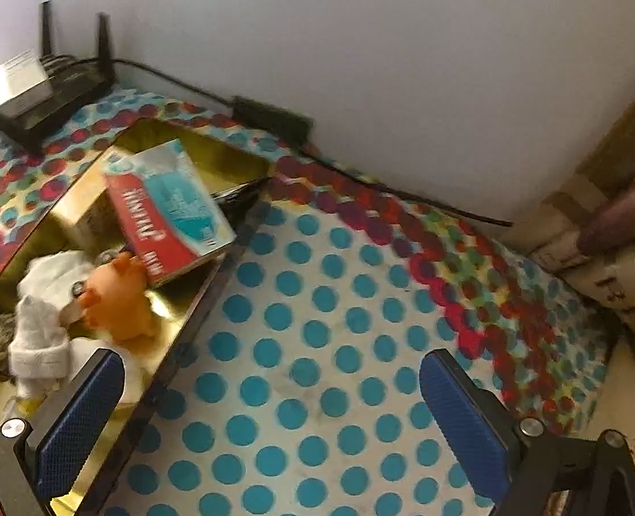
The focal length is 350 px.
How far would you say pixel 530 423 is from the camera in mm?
69

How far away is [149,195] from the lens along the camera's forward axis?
0.778ft

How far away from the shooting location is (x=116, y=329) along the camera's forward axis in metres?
0.210

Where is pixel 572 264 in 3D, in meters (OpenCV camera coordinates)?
(0.314, 0.010, 0.347)

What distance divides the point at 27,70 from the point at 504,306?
2.084ft

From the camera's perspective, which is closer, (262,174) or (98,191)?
(98,191)

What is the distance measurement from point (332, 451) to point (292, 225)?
20.6cm

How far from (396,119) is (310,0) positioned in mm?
149

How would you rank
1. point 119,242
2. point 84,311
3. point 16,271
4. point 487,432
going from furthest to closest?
point 119,242
point 16,271
point 84,311
point 487,432

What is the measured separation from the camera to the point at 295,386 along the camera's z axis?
26.3 centimetres

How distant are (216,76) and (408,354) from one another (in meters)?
0.363

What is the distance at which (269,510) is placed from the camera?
0.687ft

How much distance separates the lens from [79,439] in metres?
0.067

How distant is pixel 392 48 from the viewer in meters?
0.278

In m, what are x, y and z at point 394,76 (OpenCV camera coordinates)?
(0.079, -0.172, 0.302)

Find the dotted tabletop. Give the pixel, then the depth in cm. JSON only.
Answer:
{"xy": [318, 376], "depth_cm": 27.1}

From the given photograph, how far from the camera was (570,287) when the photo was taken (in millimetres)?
385

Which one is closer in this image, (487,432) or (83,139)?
(487,432)
